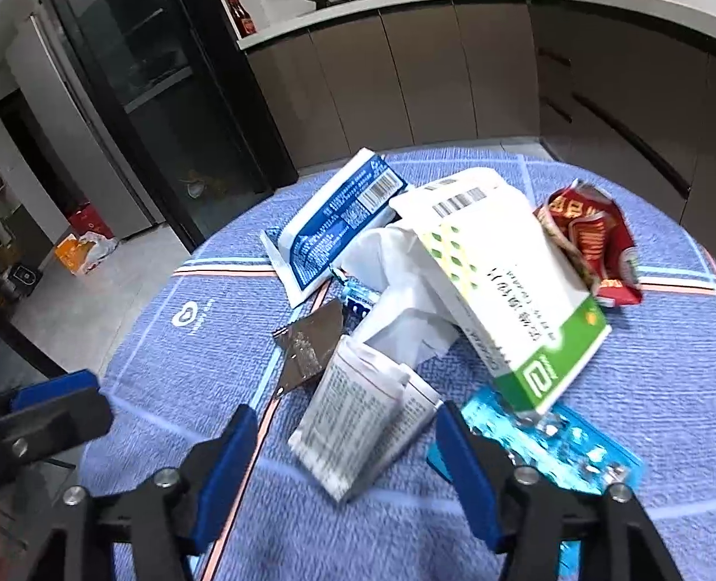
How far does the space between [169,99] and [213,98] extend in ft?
0.75

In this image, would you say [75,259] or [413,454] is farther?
[75,259]

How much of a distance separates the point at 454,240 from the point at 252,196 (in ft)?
5.27

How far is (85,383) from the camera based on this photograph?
14.6 centimetres

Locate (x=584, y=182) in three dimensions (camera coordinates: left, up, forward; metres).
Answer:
(-0.140, 0.070, 0.174)

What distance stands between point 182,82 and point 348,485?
1.76 m

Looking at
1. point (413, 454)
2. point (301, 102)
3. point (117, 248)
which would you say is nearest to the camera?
point (413, 454)

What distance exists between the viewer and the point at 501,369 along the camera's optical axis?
0.466 feet

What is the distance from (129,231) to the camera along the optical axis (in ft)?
6.62

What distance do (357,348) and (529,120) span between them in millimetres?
1687

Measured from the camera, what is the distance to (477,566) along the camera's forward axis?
4.35 inches

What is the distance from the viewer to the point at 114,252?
205.8 cm

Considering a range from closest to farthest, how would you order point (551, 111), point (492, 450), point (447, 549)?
1. point (492, 450)
2. point (447, 549)
3. point (551, 111)

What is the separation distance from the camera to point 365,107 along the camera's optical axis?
144.8cm

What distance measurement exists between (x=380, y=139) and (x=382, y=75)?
1.103 ft

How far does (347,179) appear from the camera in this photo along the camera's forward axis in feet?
0.82

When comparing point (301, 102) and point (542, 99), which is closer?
point (542, 99)

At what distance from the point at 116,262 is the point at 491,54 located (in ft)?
8.05

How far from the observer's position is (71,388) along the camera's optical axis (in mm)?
137

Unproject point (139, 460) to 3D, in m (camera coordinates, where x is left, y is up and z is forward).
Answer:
(0.159, -0.120, 0.190)

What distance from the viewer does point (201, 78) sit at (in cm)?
124.9

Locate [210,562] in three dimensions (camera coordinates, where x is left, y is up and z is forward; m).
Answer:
(0.082, -0.150, 0.134)

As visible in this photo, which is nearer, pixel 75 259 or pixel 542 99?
pixel 542 99
